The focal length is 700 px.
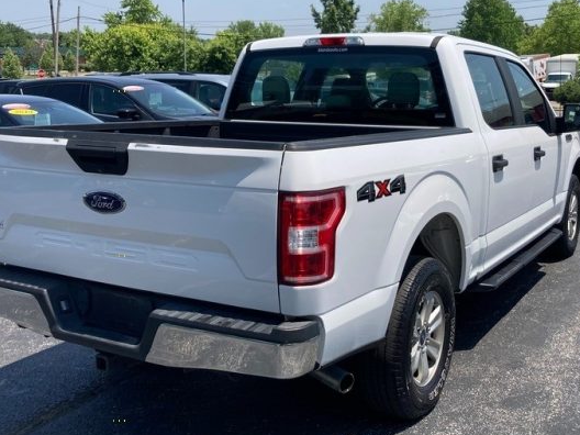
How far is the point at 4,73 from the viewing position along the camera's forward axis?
260 feet

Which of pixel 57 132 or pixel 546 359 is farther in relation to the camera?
pixel 546 359

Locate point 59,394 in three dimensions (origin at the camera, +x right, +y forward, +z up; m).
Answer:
(-1.31, 4.14, -1.01)

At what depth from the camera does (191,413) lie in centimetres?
388

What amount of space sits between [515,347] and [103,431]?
2.66m

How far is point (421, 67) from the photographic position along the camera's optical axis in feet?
14.4

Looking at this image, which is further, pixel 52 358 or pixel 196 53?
pixel 196 53

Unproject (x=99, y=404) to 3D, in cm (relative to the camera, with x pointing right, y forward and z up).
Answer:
(-105, 401, -104)

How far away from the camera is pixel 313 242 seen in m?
2.81

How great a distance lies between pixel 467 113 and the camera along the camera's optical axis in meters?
4.25

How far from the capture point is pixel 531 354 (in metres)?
4.54

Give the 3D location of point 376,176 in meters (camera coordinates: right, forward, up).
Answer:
(0.38, 3.11, 0.18)

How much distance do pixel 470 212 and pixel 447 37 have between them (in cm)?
118

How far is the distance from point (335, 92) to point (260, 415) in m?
2.17

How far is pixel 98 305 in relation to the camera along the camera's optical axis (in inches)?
135

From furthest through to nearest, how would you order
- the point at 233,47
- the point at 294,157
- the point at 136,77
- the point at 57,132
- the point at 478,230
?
the point at 233,47 → the point at 136,77 → the point at 478,230 → the point at 57,132 → the point at 294,157

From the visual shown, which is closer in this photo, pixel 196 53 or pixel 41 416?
pixel 41 416

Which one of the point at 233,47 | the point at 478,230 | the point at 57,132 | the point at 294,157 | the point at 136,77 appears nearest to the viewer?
the point at 294,157

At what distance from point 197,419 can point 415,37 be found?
2.63 metres

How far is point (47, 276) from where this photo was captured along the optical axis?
3.59 meters

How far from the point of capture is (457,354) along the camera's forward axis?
4594 mm

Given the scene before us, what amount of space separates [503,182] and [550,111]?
5.02 ft

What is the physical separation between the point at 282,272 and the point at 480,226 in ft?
6.20
